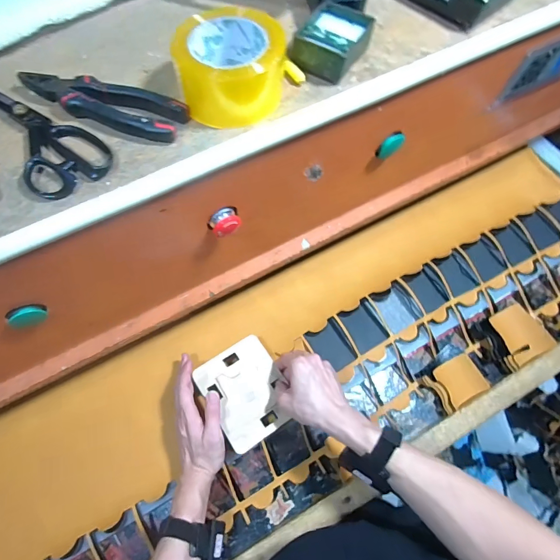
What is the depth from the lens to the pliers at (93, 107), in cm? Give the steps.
Opposite edges: (17, 77), (189, 120)
Physical size parallel to the image plane ≈ 19.1 cm
Size in the image = √((189 − 17)² + (120 − 77)²) = 177 px
Focal length ≈ 350 px
Depth = focal length × physical size / size in the image = 350 × 19.1 / 177 = 37.8 cm
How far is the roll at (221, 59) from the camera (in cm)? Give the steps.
Opposite edges: (228, 6), (228, 128)
Physical size parallel to the image plane ≈ 12.8 cm
Size in the image = 128 − 6 = 122 px
Depth = focal length × physical size / size in the image = 350 × 12.8 / 122 = 36.7 cm
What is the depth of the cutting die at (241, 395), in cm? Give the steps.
Opposite edges: (220, 353), (270, 434)
Physical size parallel to the image plane ≈ 15.3 cm
Size in the image = √((270 − 220)² + (434 − 353)²) = 95 px
Depth = focal length × physical size / size in the image = 350 × 15.3 / 95 = 56.4 cm
